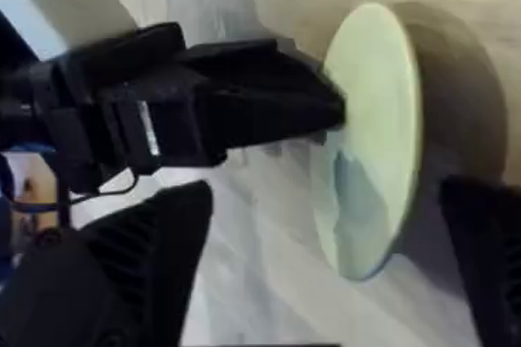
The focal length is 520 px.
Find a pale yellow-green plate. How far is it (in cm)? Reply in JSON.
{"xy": [364, 165], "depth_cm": 21.1}
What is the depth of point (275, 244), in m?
0.325
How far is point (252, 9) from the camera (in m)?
0.314
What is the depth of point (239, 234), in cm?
36.2
